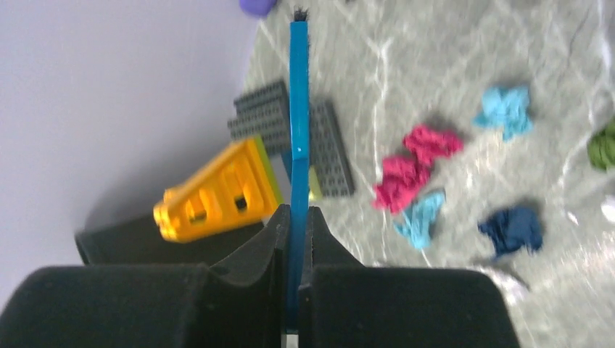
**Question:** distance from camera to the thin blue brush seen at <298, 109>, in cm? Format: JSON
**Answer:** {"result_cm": 13.7}

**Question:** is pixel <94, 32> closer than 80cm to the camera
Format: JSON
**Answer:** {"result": true}

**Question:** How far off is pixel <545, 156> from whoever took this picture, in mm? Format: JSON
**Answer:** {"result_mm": 259}

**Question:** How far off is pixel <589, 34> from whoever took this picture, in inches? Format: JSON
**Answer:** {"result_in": 8.6}

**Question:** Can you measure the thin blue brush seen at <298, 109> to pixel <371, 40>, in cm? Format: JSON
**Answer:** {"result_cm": 23.9}

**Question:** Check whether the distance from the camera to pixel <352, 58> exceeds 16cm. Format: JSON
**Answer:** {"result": true}

